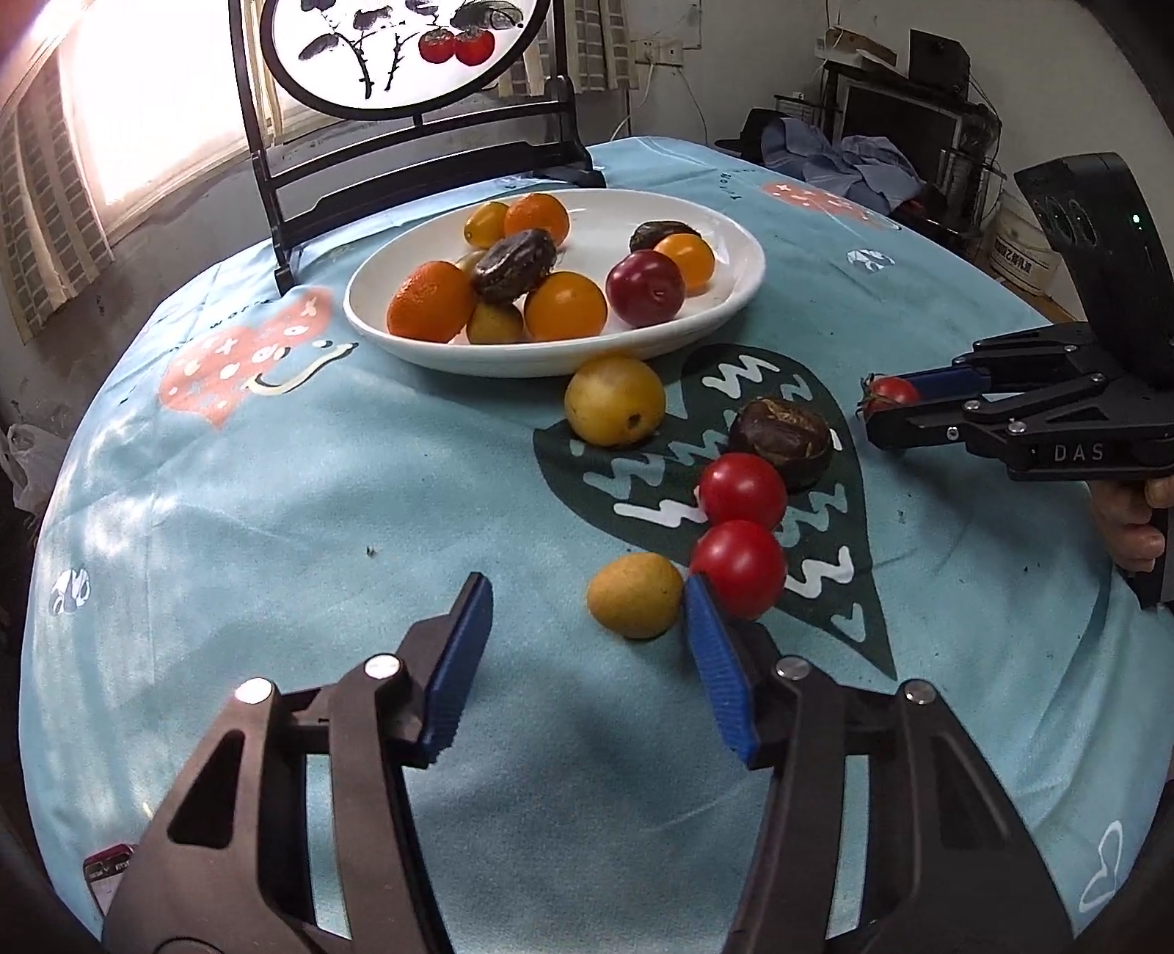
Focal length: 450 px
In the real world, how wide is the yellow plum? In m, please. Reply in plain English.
Just about 0.039 m.

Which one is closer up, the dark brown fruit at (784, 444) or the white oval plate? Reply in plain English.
The dark brown fruit, it seems.

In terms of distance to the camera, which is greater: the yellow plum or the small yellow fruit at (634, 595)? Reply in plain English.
Probably the yellow plum.

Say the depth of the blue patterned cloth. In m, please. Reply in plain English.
Close to 0.172 m.

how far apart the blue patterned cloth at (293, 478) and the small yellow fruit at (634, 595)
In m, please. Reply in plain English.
Around 0.158 m.

